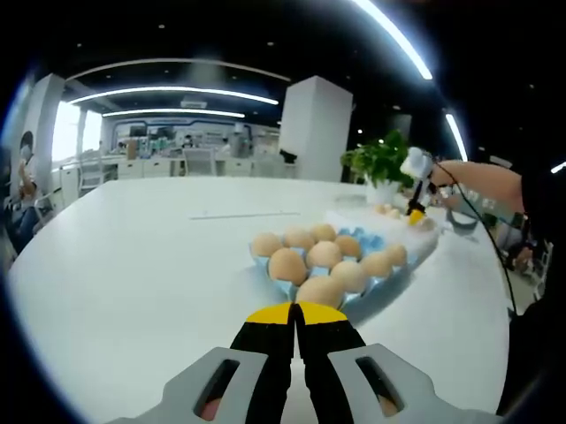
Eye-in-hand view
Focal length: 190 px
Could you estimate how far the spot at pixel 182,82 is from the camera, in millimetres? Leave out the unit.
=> 2942
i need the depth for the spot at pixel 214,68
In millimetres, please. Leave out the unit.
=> 2709
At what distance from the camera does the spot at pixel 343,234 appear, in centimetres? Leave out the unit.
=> 32.4
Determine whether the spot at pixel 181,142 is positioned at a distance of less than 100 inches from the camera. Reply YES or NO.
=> NO.
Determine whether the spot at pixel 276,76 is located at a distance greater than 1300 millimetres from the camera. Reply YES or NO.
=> YES.
